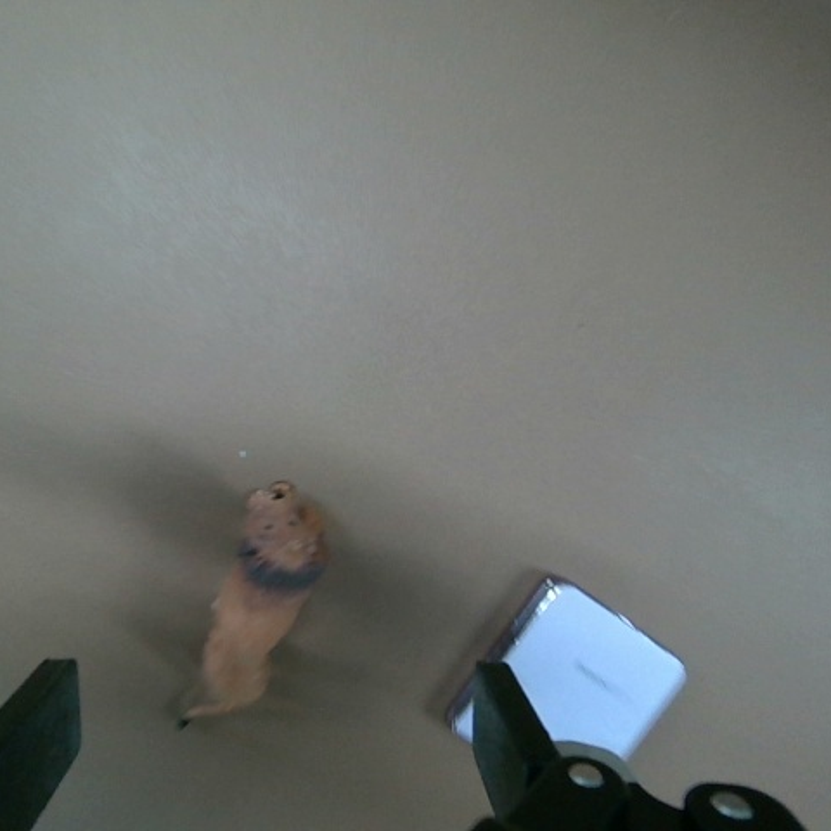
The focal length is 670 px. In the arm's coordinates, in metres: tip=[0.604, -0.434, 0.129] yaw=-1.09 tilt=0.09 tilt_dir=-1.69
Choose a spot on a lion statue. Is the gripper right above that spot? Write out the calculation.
Lion statue: pixel (264, 598)
Where the gripper would land: (275, 558)
Gap right in the image ≈ -0.004 m
Gap up in the image ≈ -0.017 m
Image right, in the arm's axes = (cos(yaw), sin(yaw)) = (cos(-1.09), sin(-1.09)) = (0.462, -0.887)
Image up, in the arm's axes = (-sin(yaw), cos(yaw)) = (0.887, 0.462)
Move = gap right * image right + gap up * image up = -0.004 * (0.462, -0.887) + (-0.017) * (0.887, 0.462) = (-0.017, -0.004) m
Target = tip + move = (0.604, -0.434) + (-0.017, -0.004) = (0.587, -0.438) m
Distance to move = sqrt((-0.017)^2 + (-0.004)^2) = 0.017 m
Lined up (within 0.02 m)? 0.017 < 0.02, so yes
